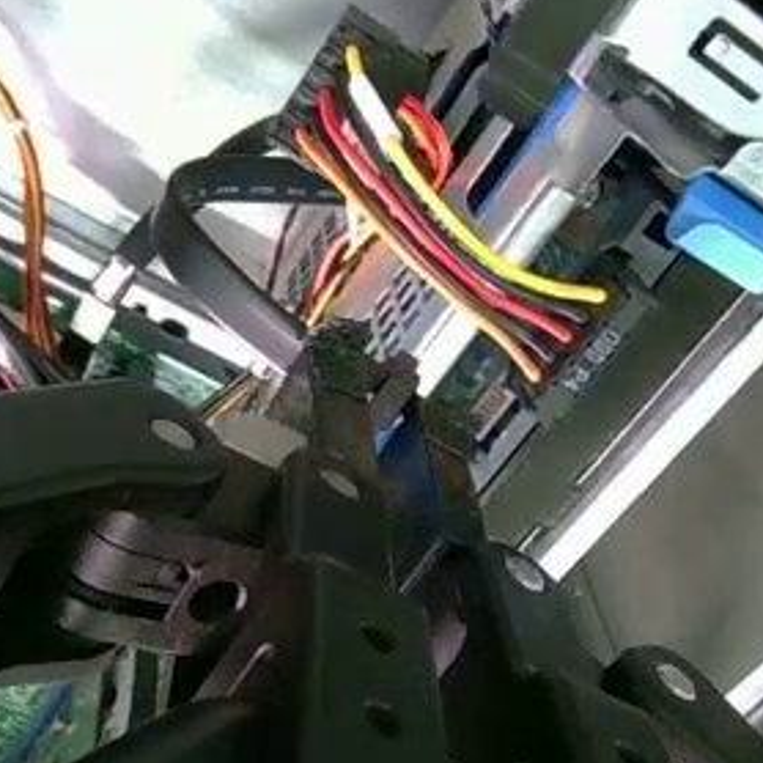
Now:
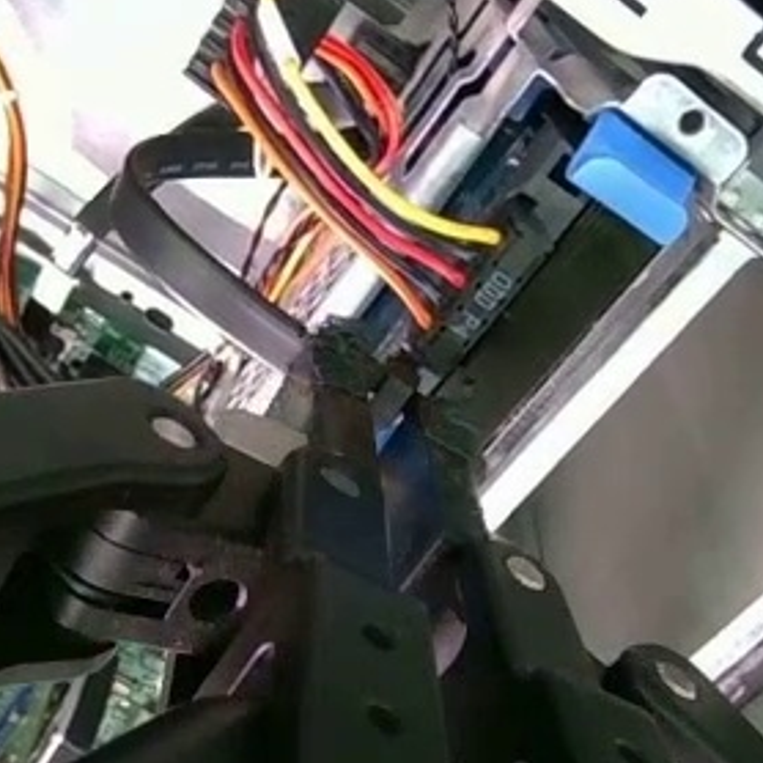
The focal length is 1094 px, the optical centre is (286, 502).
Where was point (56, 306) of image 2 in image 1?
[95, 336]
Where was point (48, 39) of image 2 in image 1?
[48, 63]
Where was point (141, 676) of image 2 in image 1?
hidden
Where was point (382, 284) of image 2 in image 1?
[479, 335]
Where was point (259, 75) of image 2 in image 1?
[356, 148]
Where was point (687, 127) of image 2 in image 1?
out of view
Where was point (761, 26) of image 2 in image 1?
out of view
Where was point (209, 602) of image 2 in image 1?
on the gripper
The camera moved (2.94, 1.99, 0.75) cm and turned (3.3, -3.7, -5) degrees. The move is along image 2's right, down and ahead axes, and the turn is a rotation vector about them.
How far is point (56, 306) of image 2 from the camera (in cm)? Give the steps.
Same point in image 1: (95, 336)
Lens distortion: small
Corrected for the turn = (95, 336) rotated by (-3.3, 3.7, 5) degrees = (180, 388)
Shift in x = 180 - 56 = 124 px
Pixels from centre = 180 - 286 = -106 px
Depth = (focal length · move right - pixels from centre · move ahead) / shift = (1094 · 2.94 - (-106) · 0.75) / 124 = (3216.36 - (-79.5)) / 124 = 3295.86 / 124 = 26.6 cm
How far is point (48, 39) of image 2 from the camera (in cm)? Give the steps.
Same point in image 1: (48, 63)
Lens distortion: small
Corrected for the turn = (48, 63) rotated by (-3.3, 3.7, 5) degrees = (160, 123)
Shift in x = 160 - 48 = 112 px
Pixels from centre = 160 - 286 = -126 px
Depth = (focal length · move right - pixels from centre · move ahead) / shift = (1094 · 2.94 - (-126) · 0.75) / 112 = (3216.36 - (-94.5)) / 112 = 3310.86 / 112 = 29.6 cm
